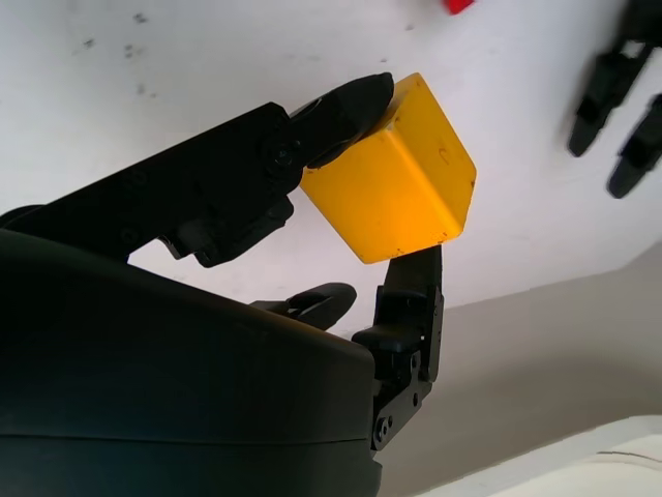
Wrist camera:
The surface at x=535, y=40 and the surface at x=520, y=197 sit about 0.212 m from each other.
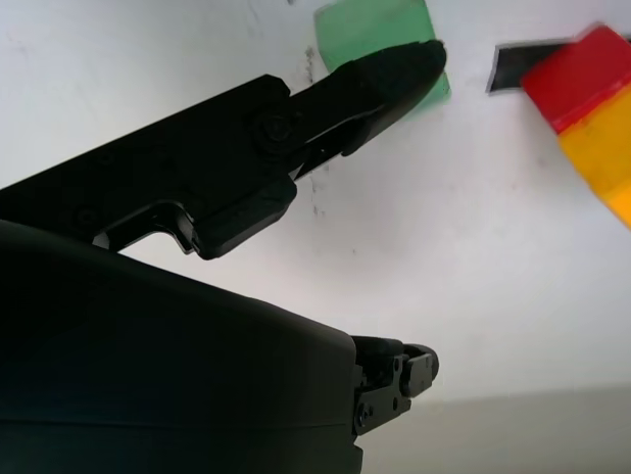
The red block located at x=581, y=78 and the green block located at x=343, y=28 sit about 0.124 m from each other.
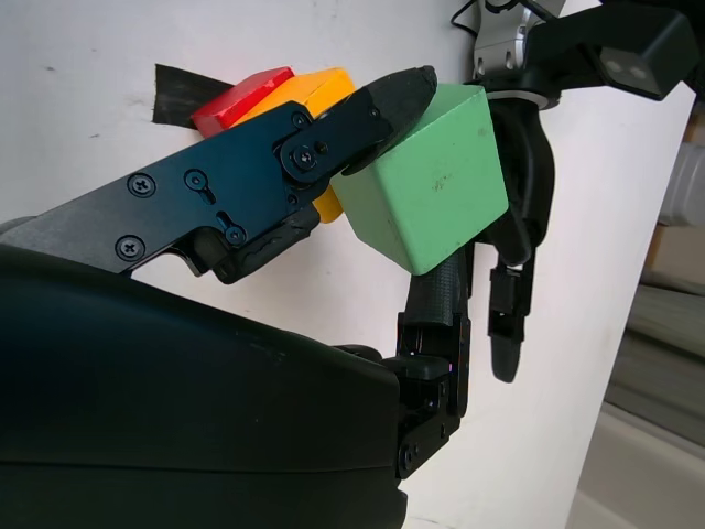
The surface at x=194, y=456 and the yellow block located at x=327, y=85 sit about 0.153 m from each other.
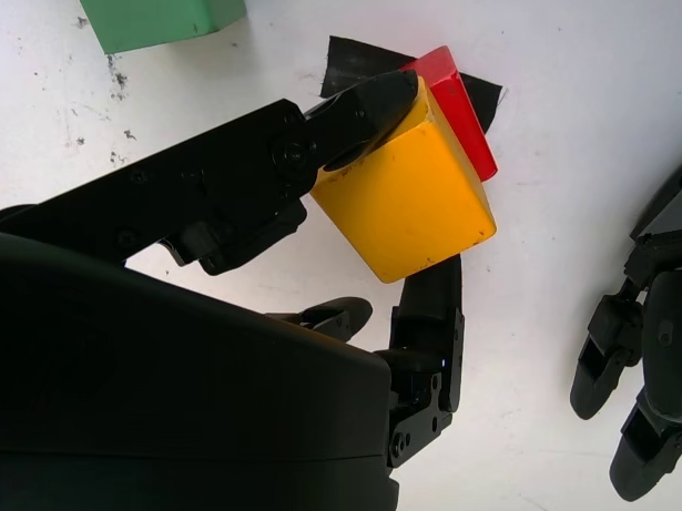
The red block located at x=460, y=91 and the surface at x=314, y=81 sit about 0.082 m from each other.
